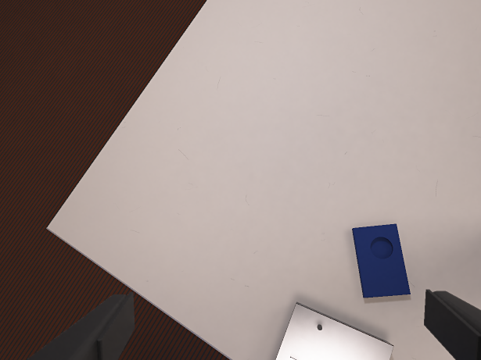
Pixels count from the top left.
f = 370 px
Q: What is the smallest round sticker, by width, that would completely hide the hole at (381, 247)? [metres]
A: 0.023
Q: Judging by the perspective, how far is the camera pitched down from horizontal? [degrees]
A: 72
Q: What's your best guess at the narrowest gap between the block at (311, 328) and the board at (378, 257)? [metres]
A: 0.031
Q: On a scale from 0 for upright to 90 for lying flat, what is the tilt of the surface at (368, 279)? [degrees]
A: 90
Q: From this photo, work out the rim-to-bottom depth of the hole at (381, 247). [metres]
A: 0.006
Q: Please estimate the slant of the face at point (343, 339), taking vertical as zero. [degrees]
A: 90
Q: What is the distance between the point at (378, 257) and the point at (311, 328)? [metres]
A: 0.104
